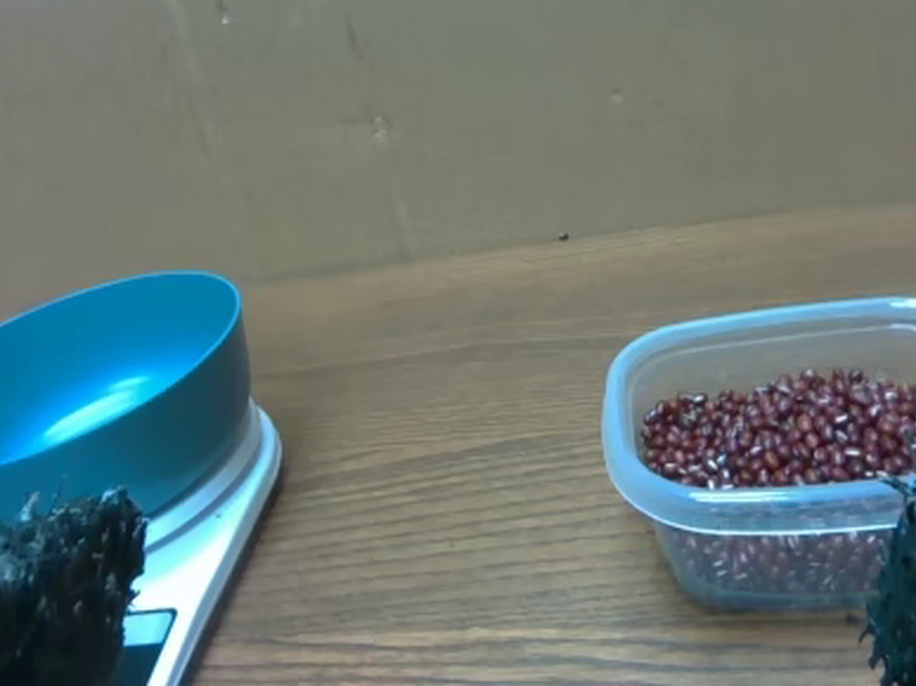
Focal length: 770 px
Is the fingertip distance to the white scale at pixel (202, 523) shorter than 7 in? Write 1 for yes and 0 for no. 0
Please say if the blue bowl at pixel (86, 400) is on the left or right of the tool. left
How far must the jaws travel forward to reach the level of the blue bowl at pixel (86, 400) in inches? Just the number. 11.3
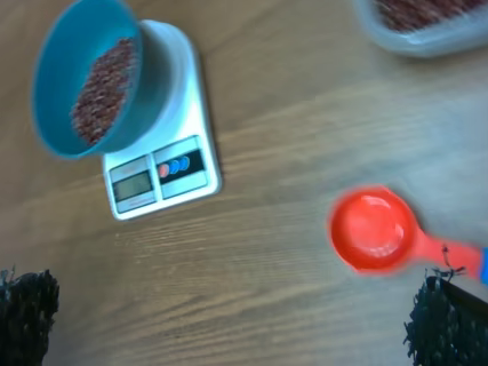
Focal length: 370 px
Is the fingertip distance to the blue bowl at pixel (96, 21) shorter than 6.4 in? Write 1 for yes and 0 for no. 0
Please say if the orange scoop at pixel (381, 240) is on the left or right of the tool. right
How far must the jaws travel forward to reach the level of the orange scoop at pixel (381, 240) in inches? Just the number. 6.3
